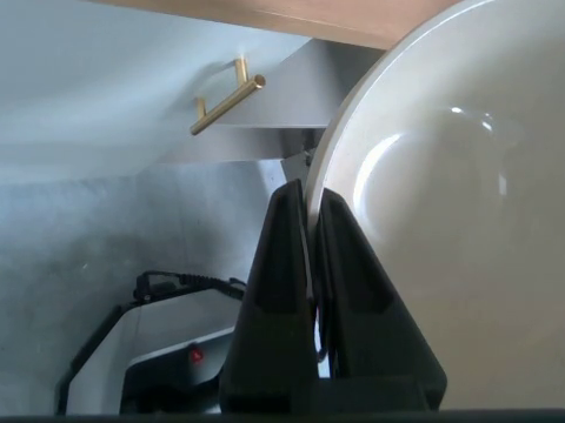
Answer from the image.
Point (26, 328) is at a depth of 774 millimetres.
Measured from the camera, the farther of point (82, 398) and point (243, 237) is point (243, 237).
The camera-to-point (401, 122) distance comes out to 162 millimetres.
